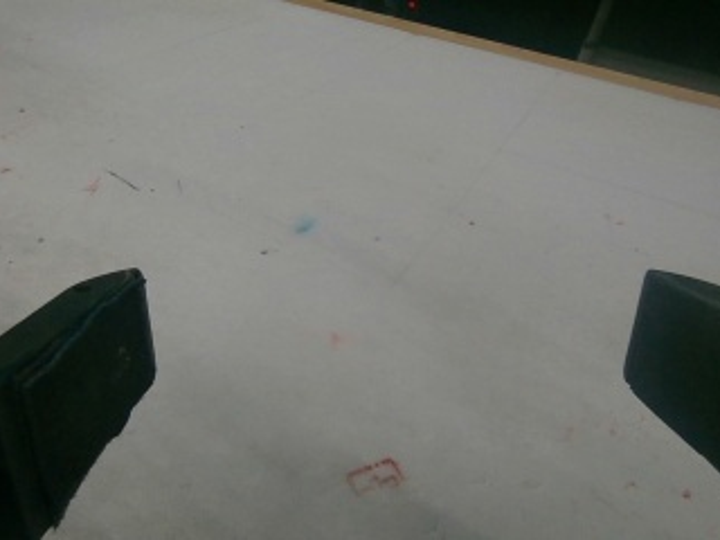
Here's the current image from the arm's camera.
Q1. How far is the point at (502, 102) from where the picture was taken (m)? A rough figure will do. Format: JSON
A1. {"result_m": 0.32}

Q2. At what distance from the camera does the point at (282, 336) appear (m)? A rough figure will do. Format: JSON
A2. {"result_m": 0.16}

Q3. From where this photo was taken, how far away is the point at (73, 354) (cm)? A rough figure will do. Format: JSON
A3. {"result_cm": 6}

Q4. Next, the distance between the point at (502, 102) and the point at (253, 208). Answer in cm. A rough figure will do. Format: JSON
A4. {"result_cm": 19}

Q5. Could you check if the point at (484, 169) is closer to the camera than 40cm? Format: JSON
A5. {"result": true}

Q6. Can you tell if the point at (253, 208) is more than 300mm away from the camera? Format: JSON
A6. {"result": false}

